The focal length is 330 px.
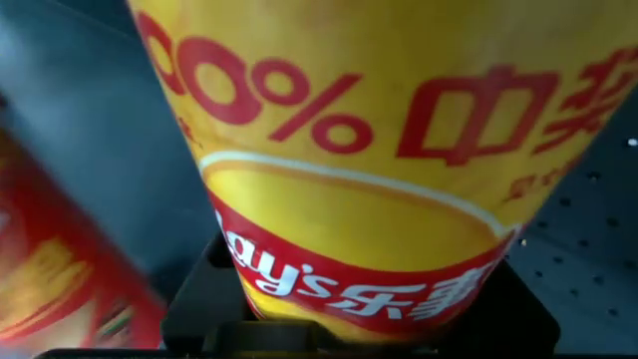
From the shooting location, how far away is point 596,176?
0.17 meters

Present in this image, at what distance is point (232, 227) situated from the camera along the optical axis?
0.06 metres

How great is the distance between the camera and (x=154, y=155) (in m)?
0.37

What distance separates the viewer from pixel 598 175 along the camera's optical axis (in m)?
0.17

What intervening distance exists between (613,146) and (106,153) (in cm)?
43.1

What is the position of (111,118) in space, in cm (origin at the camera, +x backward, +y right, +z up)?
(-39.3, -24.3, 7.3)

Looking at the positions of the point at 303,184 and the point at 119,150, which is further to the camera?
the point at 119,150

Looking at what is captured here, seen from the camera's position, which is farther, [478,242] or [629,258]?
[629,258]

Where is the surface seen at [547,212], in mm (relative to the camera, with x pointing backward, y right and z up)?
(-206, 148, -22)

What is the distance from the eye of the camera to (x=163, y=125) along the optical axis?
39.6 cm

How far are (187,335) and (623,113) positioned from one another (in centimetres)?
19.9

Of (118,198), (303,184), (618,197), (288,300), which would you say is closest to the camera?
(303,184)

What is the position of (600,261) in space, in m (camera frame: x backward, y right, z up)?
(-0.204, 0.179, -0.052)

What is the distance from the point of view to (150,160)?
0.36 metres

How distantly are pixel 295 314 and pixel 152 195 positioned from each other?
0.31 metres

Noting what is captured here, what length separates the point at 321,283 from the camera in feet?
0.20

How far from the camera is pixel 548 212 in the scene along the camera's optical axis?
0.21 metres

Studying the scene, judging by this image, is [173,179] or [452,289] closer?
[452,289]

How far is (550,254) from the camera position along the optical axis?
223 millimetres

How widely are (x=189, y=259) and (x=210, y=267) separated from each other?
0.720ft

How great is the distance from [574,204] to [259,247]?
21.0cm

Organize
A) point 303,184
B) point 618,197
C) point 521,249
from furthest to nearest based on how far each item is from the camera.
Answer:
1. point 521,249
2. point 618,197
3. point 303,184

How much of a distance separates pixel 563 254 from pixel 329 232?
23.6 cm
